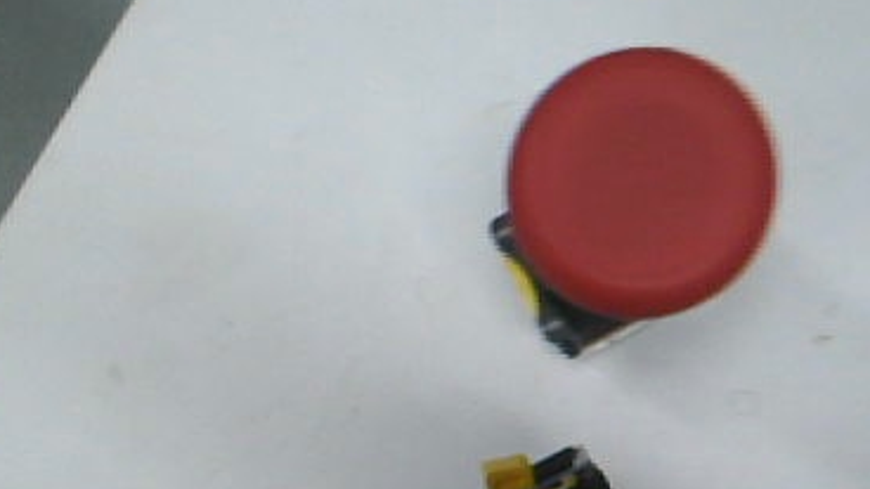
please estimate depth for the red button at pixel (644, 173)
About 157 mm.
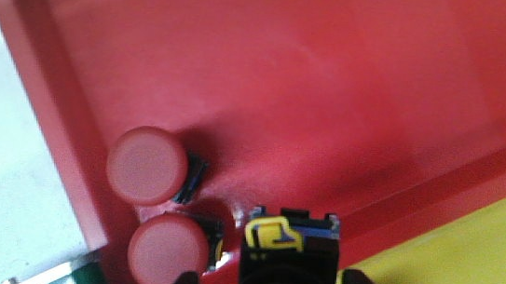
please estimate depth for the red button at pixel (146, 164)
About 223 mm.
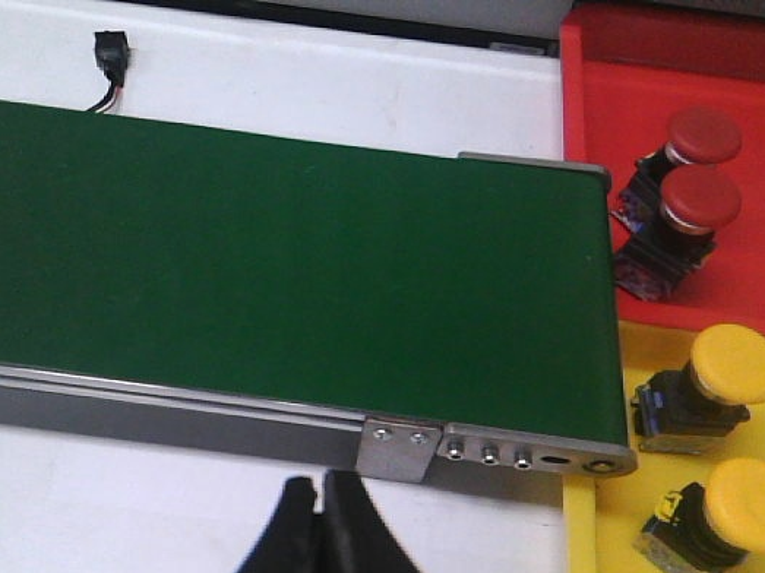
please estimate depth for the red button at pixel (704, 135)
About 378 mm.
